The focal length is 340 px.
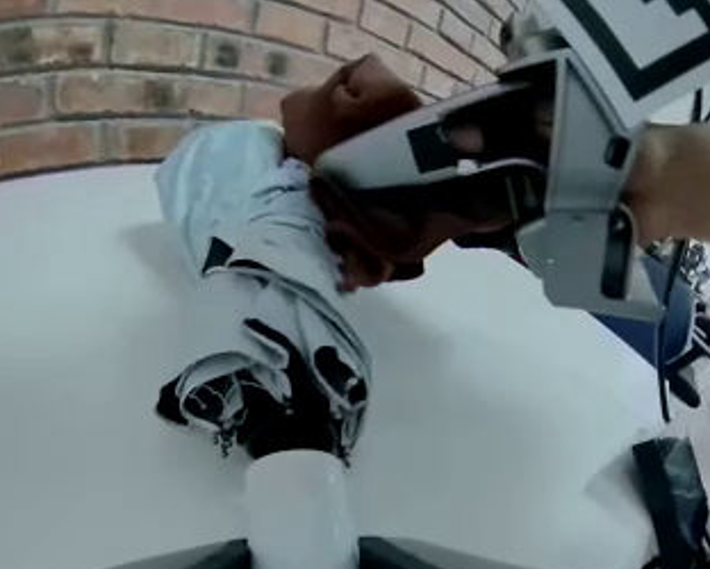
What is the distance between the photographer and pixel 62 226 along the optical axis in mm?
243

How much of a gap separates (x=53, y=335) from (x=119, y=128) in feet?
1.154

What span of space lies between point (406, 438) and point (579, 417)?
150 millimetres

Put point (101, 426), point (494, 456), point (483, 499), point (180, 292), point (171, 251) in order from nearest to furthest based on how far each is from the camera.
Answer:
point (101, 426) < point (483, 499) < point (494, 456) < point (180, 292) < point (171, 251)

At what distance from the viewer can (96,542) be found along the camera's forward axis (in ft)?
0.251

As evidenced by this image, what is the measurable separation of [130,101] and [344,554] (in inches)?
20.05

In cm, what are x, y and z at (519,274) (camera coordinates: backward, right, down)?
(-44.2, 21.2, -1.9)

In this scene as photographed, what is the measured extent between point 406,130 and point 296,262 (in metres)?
0.078

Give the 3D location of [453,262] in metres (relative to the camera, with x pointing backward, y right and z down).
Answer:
(-0.395, 0.111, -0.026)

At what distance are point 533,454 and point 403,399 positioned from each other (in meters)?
0.085

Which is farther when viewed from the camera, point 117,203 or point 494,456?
point 117,203

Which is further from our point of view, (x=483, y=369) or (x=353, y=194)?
(x=483, y=369)

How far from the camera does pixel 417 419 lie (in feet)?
0.575

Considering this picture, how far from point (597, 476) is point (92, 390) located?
28.9 cm

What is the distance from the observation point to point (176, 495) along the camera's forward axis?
10.3 centimetres

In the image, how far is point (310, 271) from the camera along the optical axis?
5.19 inches

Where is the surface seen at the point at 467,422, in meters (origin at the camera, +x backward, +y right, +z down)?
(-0.184, 0.066, 0.076)

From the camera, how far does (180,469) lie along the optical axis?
11.2 centimetres

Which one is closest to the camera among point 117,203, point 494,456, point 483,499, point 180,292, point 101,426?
point 101,426

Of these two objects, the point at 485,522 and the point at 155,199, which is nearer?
the point at 485,522

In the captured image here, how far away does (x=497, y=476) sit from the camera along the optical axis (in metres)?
0.157

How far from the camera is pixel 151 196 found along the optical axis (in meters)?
0.334

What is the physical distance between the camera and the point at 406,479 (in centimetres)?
14.1
